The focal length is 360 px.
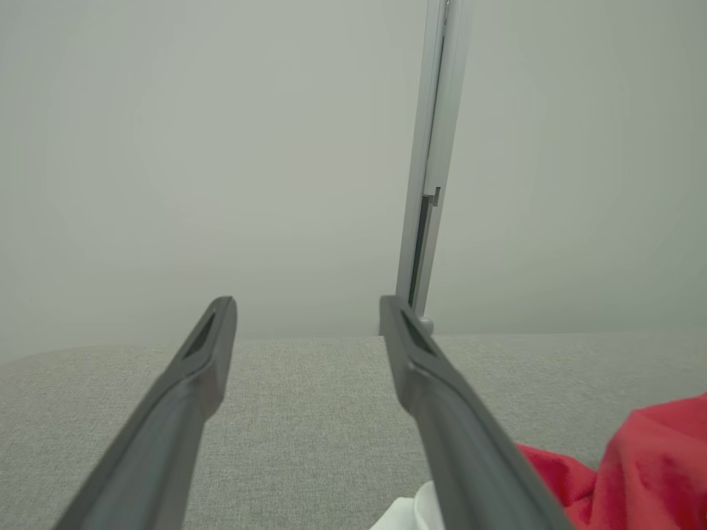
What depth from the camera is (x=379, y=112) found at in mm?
633

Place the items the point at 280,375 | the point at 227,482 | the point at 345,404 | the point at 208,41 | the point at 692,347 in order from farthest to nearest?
the point at 208,41 → the point at 692,347 → the point at 280,375 → the point at 345,404 → the point at 227,482

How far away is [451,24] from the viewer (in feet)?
1.967

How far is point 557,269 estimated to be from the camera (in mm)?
764

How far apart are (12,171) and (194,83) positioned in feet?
1.211

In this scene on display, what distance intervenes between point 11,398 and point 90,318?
0.451m

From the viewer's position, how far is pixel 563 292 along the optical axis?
2.574ft

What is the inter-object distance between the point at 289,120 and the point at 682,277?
86.4cm

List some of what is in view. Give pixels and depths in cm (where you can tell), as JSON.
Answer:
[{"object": "grey post", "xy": [434, 163], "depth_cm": 66.9}, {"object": "garment", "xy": [677, 456]}]

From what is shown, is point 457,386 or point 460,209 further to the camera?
point 460,209

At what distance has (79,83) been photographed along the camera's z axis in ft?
1.799

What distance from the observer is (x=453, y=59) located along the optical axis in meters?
0.613

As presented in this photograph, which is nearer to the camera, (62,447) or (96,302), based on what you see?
(62,447)

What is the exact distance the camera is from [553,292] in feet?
2.567

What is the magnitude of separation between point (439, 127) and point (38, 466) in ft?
2.237

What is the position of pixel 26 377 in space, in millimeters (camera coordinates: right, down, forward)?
(-341, 118, 329)

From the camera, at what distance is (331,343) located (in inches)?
16.69

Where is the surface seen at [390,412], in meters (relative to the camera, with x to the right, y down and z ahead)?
(0.031, 0.125, 0.303)
